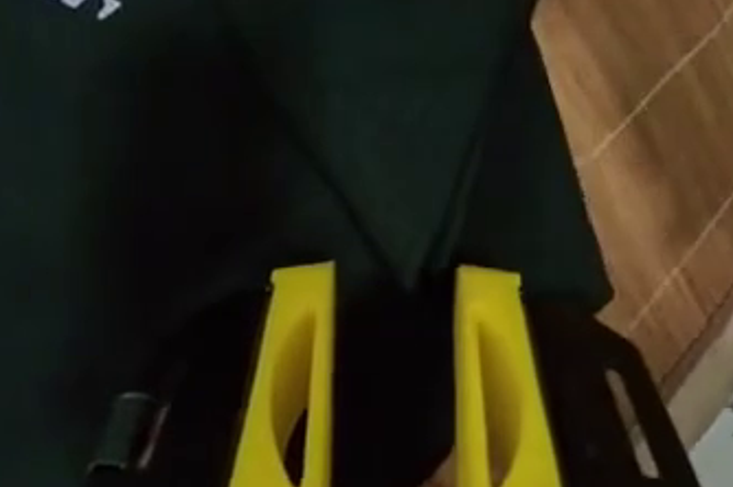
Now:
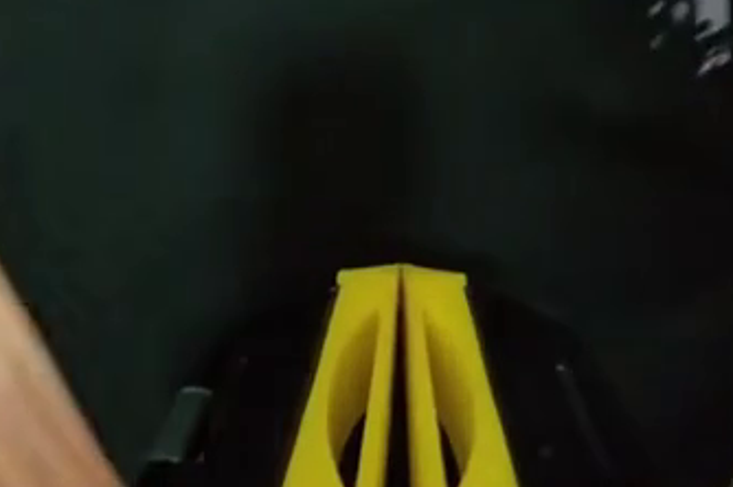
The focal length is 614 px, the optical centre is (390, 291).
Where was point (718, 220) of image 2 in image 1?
[30, 340]
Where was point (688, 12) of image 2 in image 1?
out of view
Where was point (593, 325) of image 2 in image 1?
out of view
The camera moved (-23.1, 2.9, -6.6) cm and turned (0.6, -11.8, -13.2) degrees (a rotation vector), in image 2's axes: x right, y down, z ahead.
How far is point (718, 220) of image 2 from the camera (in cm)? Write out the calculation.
Match in image 1: (30, 340)
Lens distortion: too large to triangulate
Depth by eye ≈ 26.3 cm
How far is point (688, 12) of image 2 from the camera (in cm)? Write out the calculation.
Match in image 1: out of view, so can't triangulate
Depth by eye ≈ 24.2 cm
